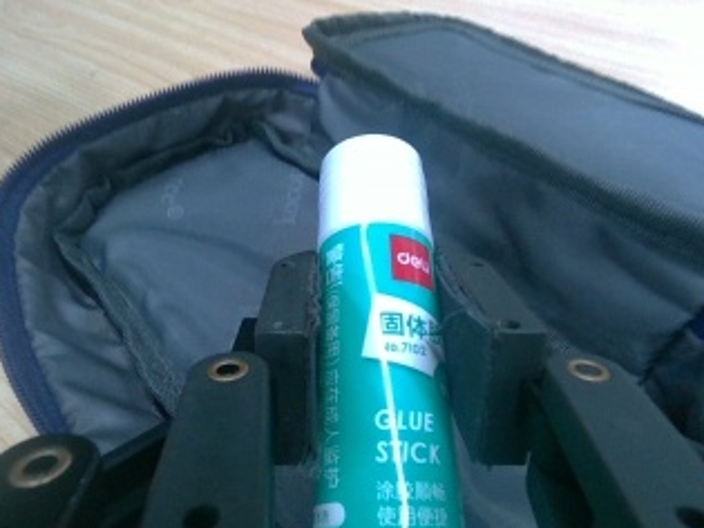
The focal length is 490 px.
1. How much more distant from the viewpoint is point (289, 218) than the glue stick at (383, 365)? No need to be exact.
0.10 m
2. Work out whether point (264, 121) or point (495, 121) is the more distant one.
point (264, 121)
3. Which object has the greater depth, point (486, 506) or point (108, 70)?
point (108, 70)
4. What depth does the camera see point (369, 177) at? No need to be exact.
0.11 m
